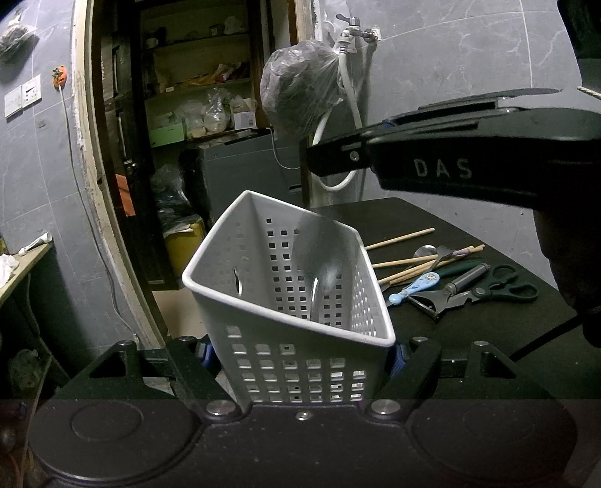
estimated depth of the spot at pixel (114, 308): 0.847 meters.
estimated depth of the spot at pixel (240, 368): 0.105 meters.
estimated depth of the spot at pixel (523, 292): 0.326 meters.
